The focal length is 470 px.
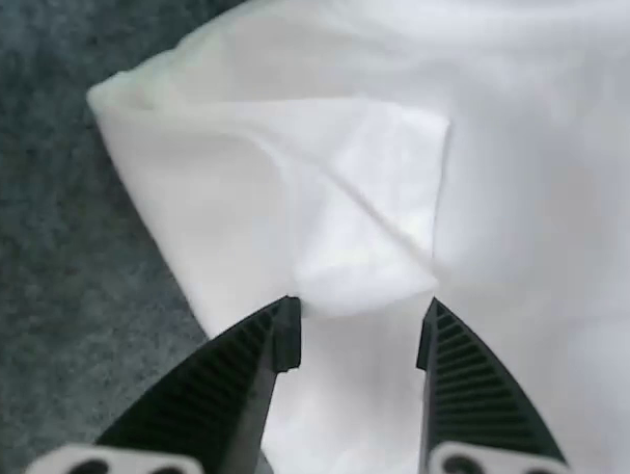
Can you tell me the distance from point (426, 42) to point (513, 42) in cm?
2.2

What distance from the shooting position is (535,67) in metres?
0.12

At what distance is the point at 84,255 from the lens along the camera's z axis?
0.14 metres

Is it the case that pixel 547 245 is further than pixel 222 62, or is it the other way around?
pixel 547 245

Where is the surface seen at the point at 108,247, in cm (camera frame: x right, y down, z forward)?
(-6.1, 0.3, 14.2)

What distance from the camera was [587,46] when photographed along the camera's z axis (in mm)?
119

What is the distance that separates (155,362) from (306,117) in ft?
0.32

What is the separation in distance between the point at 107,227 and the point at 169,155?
32 millimetres

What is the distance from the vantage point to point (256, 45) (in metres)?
0.12

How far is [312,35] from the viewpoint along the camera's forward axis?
118 mm

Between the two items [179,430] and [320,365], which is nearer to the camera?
[179,430]

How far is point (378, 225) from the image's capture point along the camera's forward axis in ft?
0.43

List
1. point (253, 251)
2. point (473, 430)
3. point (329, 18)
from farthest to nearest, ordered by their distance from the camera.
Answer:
point (253, 251) > point (329, 18) > point (473, 430)

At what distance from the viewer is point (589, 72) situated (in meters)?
0.12

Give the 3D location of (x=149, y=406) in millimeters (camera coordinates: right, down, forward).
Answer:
(-30, 31, 88)

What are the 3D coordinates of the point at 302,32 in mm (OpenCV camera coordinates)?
(-3, -51, 118)

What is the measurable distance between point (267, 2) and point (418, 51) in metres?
0.04

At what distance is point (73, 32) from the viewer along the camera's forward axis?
4.67 inches

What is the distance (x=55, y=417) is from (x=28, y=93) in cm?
11.1

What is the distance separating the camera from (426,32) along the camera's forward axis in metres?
0.12

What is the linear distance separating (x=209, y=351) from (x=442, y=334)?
54 mm

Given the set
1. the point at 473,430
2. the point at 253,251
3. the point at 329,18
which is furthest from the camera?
the point at 253,251

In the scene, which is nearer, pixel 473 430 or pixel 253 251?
pixel 473 430
